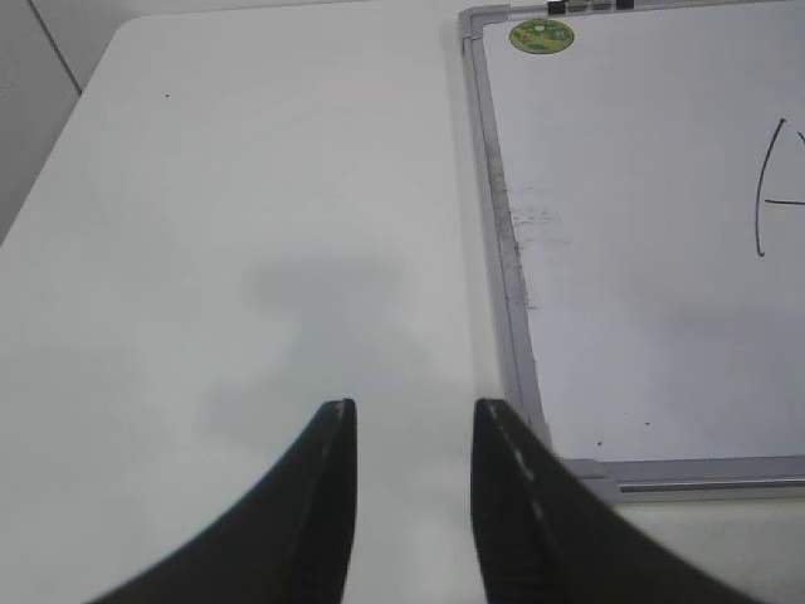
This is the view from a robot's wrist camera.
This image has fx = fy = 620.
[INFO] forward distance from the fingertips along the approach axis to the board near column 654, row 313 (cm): 22.3
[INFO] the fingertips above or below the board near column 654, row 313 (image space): below
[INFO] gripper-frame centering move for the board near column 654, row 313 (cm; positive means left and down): [-13.9, 7.1]
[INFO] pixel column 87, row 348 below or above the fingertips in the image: above
